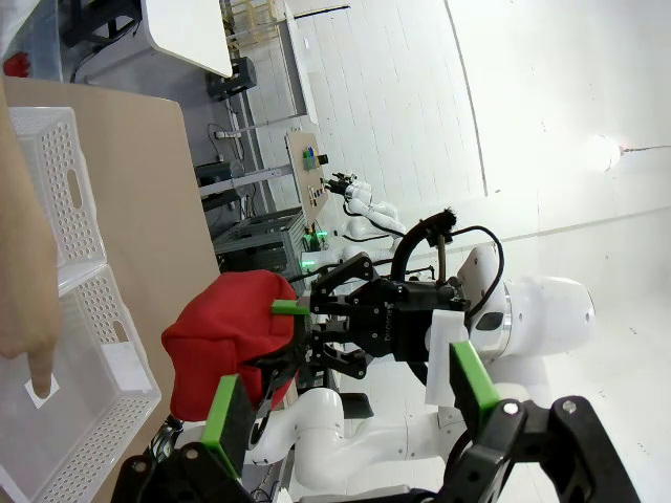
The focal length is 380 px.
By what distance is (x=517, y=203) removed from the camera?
159.58 inches

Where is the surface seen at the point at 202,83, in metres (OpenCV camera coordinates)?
(-1.196, -1.566, 3.047)

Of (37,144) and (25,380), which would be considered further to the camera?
(37,144)

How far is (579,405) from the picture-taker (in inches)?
3.46

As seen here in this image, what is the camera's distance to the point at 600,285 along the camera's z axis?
4143mm

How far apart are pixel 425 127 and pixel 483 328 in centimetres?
397.5

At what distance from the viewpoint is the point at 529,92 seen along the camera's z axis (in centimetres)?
362.6

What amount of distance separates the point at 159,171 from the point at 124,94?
0.18 meters

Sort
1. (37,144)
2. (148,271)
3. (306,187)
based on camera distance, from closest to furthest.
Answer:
(37,144)
(148,271)
(306,187)

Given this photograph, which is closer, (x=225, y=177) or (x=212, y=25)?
(x=212, y=25)

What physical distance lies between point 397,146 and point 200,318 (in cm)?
404.9

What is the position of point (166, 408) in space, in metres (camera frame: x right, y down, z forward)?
(-0.308, 0.275, 0.608)

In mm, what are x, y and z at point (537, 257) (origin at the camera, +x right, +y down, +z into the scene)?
(2446, 2, 4184)

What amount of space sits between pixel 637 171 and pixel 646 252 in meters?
1.10

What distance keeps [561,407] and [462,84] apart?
4.31 m

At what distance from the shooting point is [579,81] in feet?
11.36

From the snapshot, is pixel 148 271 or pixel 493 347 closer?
pixel 493 347

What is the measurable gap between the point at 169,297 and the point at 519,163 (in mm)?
4176

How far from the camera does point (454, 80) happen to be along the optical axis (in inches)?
145.90

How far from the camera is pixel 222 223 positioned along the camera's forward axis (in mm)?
3158

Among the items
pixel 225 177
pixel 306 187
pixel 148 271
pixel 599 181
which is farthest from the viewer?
pixel 599 181

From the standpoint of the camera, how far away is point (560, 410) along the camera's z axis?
0.09m

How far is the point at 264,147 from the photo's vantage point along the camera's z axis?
13.413ft
